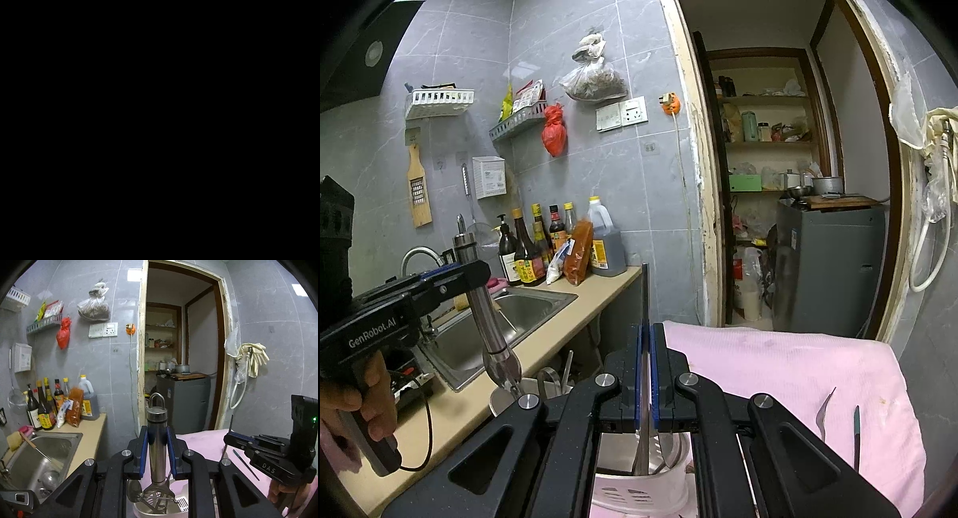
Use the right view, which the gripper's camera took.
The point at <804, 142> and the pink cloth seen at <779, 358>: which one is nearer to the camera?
The pink cloth seen at <779, 358>.
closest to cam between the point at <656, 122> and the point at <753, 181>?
The point at <656, 122>.
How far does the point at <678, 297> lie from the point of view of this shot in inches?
31.5 in.
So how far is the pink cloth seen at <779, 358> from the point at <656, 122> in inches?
26.0 in.
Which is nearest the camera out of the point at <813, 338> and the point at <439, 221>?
The point at <813, 338>.
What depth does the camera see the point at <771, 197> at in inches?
65.4 in.
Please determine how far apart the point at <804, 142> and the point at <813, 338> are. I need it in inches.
69.4 in.
